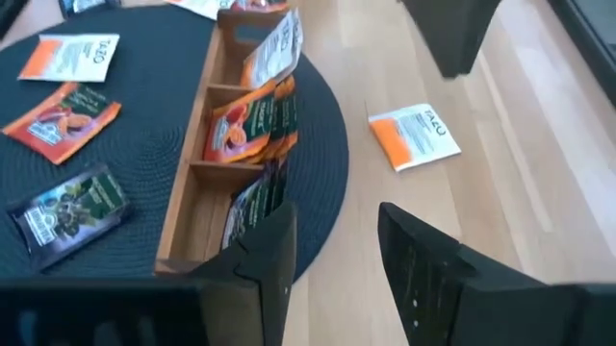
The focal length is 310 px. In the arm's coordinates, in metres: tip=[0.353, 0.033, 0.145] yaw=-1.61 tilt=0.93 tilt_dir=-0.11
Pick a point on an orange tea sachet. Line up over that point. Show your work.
Orange tea sachet: at (241, 126)
Going straight down, the gripper lands at: (303, 302)
Error right in the picture ≈ -0.057 m
Error up in the picture ≈ 0.121 m
Picture right, in the arm's axes = (cos(yaw), sin(yaw)) = (cos(-1.61), sin(-1.61)) = (-0.039, -0.999)
Picture up, in the arm's axes = (-sin(yaw), cos(yaw)) = (0.999, -0.039)
Move = error right * picture right + error up * picture up = -0.057 * (-0.039, -0.999) + 0.121 * (0.999, -0.039) = (0.123, 0.052) m
Target = tip + move = (0.353, 0.033) + (0.123, 0.052) = (0.476, 0.085) m
Distance to move = sqrt(0.123^2 + 0.052^2) = 0.134 m
Lined up already (within 0.02 m)? 0.134 >= 0.02, so no
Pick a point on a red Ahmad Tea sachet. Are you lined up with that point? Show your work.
Red Ahmad Tea sachet: at (56, 128)
Going straight down, the gripper lands at: (303, 302)
Error right in the picture ≈ -0.229 m
Error up in the picture ≈ 0.138 m
Picture right, in the arm's axes = (cos(yaw), sin(yaw)) = (cos(-1.61), sin(-1.61)) = (-0.039, -0.999)
Picture up, in the arm's axes = (-sin(yaw), cos(yaw)) = (0.999, -0.039)
Move = error right * picture right + error up * picture up = -0.229 * (-0.039, -0.999) + 0.138 * (0.999, -0.039) = (0.147, 0.223) m
Target = tip + move = (0.353, 0.033) + (0.147, 0.223) = (0.500, 0.256) m
Distance to move = sqrt(0.147^2 + 0.223^2) = 0.267 m
Lined up (within 0.02 m)? 0.267 >= 0.02, so no
